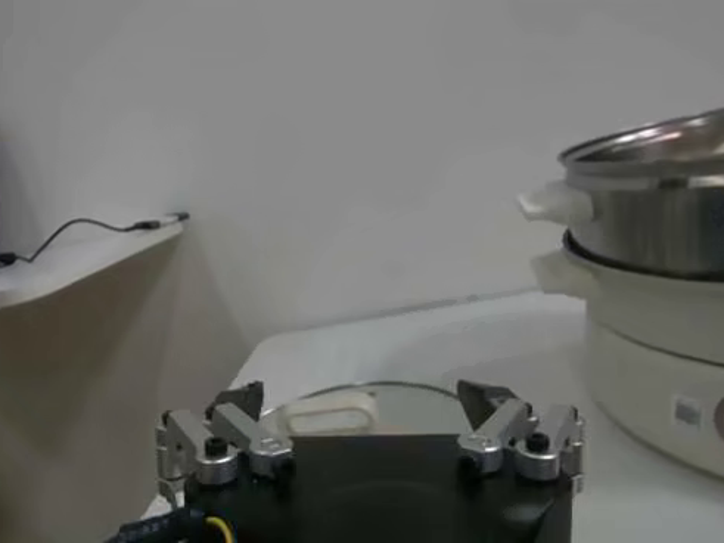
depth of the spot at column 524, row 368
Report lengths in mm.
approximately 529 mm
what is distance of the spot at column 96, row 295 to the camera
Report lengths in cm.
approximately 80.3 cm
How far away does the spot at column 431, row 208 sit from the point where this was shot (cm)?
approximately 71.7 cm
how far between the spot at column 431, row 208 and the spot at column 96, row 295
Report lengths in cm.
approximately 57.8 cm
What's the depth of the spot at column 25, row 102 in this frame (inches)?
approximately 28.6 in
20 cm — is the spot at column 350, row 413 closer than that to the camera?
no
